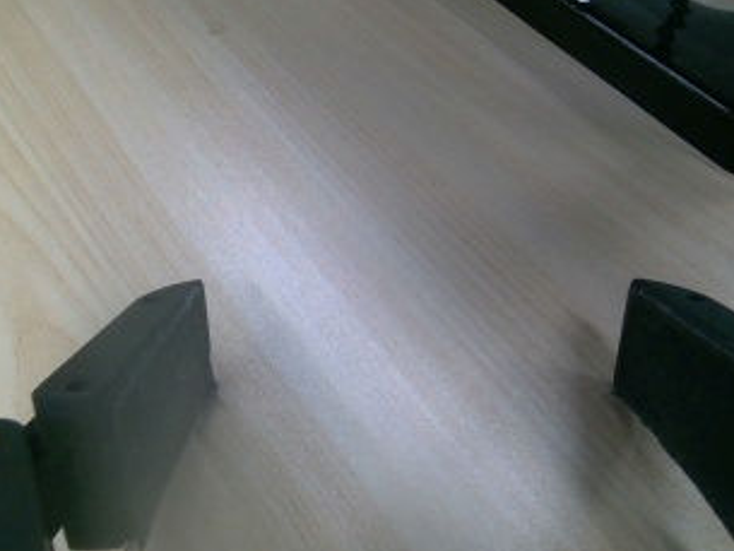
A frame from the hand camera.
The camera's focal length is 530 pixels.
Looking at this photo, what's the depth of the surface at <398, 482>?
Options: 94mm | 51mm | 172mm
94mm
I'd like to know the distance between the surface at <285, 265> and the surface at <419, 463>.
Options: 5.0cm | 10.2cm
5.0cm
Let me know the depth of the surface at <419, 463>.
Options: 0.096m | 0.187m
0.096m
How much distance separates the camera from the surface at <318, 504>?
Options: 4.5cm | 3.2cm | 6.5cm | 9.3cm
9.3cm
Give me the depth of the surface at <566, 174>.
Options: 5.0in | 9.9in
5.0in
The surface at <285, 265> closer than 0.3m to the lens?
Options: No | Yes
Yes
